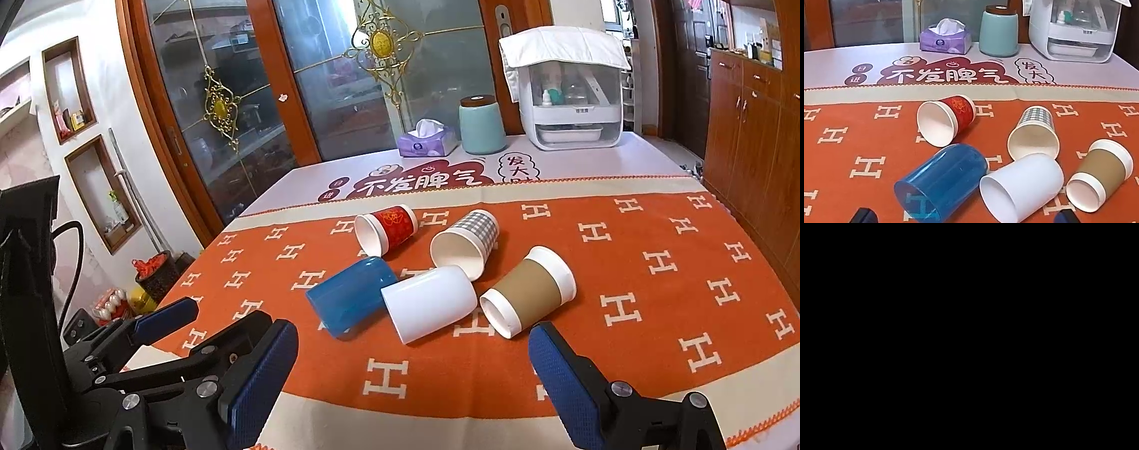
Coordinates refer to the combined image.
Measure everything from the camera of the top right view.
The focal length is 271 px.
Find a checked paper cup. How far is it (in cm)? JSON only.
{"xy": [1033, 134], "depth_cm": 37.5}
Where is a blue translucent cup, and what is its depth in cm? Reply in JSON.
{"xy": [941, 185], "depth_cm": 29.1}
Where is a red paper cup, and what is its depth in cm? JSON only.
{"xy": [945, 119], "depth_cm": 40.8}
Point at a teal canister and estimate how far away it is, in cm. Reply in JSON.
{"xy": [999, 31], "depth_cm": 71.8}
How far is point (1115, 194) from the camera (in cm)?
35.3
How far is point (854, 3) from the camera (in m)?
0.782
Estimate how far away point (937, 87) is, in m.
0.591
